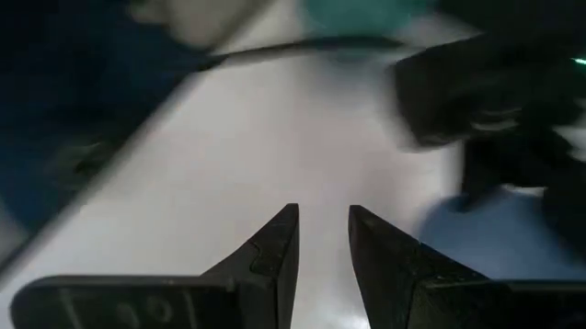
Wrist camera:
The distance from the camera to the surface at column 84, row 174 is 0.34m.
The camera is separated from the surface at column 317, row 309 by 0.29m.
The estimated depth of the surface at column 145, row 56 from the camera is 0.40m.
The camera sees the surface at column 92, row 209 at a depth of 0.33m.
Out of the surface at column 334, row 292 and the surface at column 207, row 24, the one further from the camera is the surface at column 207, row 24.
